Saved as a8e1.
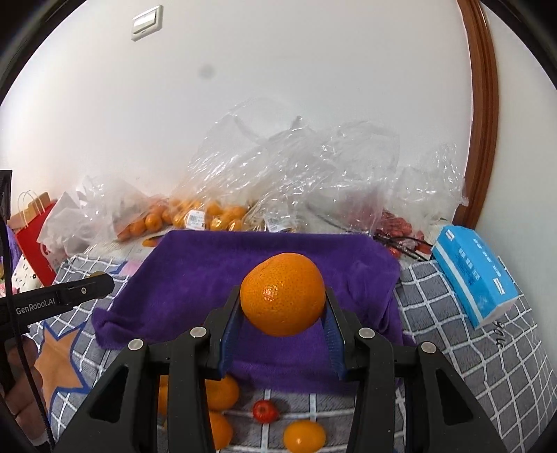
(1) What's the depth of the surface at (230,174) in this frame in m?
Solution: 0.378
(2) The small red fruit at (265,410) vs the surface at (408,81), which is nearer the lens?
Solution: small red fruit at (265,410)
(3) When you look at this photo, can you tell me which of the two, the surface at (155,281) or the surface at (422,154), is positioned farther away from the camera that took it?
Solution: surface at (422,154)
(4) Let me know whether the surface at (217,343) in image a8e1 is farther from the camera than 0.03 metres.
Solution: yes
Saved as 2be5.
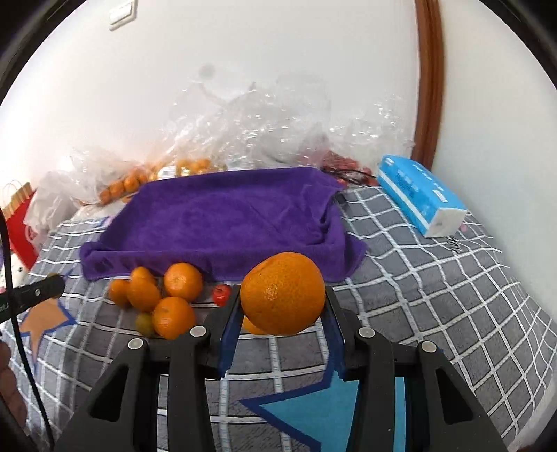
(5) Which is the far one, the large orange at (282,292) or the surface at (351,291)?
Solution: surface at (351,291)
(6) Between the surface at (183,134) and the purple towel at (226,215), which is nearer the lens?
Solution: purple towel at (226,215)
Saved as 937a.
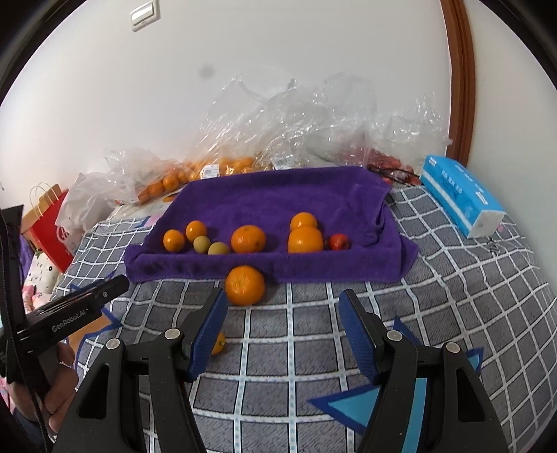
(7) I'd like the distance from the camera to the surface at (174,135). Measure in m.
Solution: 0.469
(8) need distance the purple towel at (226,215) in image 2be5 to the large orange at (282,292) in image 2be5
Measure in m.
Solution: 0.242
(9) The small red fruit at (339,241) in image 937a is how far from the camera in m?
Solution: 0.236
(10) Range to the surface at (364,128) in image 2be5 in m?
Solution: 0.408
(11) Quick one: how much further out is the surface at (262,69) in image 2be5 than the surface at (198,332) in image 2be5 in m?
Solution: 0.303
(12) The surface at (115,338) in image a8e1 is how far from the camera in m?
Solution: 0.171
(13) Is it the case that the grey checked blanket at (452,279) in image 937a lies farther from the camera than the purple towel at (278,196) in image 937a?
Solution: no
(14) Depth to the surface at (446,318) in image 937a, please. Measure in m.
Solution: 0.155
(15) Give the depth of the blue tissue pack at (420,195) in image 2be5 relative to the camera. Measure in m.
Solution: 0.253
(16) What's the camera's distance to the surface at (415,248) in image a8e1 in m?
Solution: 0.313
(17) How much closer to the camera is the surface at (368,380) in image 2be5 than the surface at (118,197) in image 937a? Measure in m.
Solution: 0.301
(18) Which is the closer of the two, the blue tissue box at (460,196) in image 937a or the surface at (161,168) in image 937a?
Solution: blue tissue box at (460,196) in image 937a
